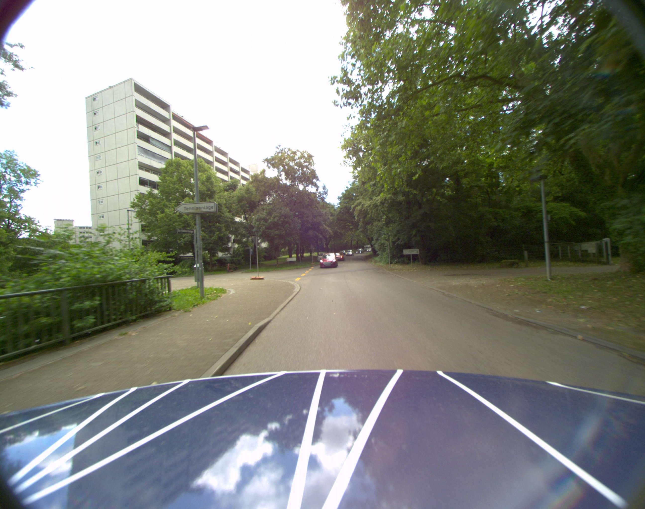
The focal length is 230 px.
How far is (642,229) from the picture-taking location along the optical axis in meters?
3.64

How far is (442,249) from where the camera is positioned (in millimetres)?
20526

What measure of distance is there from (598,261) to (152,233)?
4869 cm

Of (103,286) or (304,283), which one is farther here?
(304,283)

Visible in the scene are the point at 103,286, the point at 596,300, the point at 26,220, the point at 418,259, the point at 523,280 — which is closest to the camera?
the point at 103,286

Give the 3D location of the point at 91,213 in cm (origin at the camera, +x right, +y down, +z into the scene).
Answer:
(-4174, -784, 4072)

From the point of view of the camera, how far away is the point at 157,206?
100.0 ft

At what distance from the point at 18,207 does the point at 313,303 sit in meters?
39.4

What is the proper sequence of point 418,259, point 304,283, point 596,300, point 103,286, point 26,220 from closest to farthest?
point 103,286, point 596,300, point 304,283, point 418,259, point 26,220

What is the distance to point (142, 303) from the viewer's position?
5543 millimetres

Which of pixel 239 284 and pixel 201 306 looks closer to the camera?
pixel 201 306

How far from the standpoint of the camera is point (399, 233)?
22352 millimetres

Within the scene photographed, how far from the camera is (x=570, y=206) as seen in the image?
62.2ft

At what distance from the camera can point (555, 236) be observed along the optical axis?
21915 mm

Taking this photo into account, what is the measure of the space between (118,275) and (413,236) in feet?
61.1

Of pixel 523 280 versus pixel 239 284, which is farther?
pixel 239 284

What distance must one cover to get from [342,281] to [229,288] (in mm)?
5895

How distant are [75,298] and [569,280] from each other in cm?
1411

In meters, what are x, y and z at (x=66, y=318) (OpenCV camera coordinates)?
(-4.53, 1.07, 3.98)

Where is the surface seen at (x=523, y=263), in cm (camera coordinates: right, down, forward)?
(1409, 47, 1599)

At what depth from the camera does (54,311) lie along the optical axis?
3.86 meters

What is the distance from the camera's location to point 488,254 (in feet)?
61.4

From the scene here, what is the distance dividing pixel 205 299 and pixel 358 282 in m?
7.31
